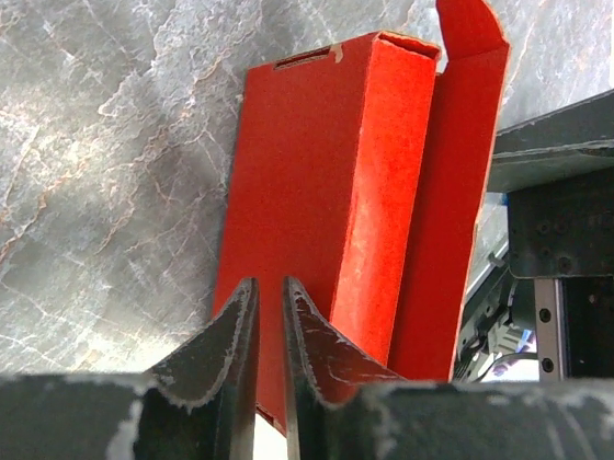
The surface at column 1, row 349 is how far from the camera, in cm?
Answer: 14.9cm
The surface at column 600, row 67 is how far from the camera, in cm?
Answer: 50.6cm
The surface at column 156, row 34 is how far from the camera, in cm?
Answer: 16.3cm
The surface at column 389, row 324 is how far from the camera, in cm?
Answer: 15.4cm
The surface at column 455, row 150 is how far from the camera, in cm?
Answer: 14.9cm
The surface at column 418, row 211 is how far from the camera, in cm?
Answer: 15.6cm
